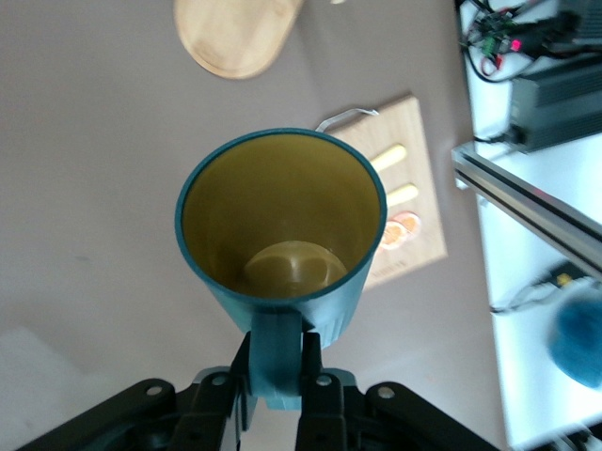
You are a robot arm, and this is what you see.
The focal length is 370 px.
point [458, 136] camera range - 62.1cm
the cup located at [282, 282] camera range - 20.2cm
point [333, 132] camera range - 56.4cm
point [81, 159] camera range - 52.4cm
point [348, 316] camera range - 15.7cm
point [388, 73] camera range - 54.6cm
